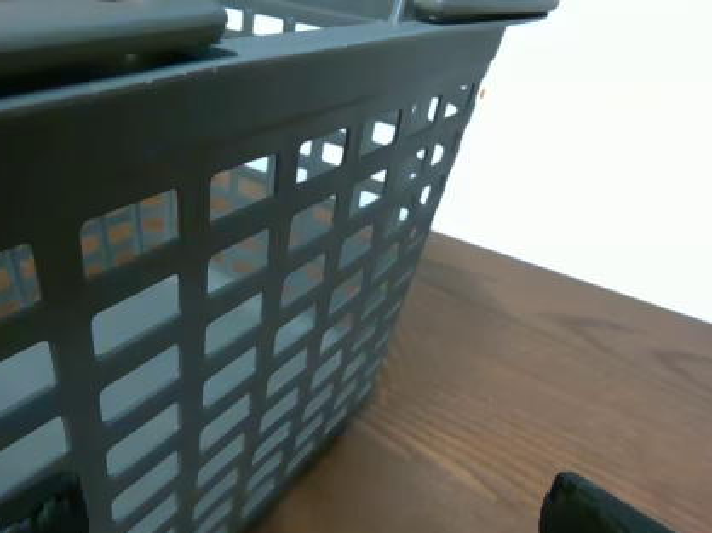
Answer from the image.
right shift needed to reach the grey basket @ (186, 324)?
Nope

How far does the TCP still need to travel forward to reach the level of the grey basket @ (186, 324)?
62 millimetres forward.

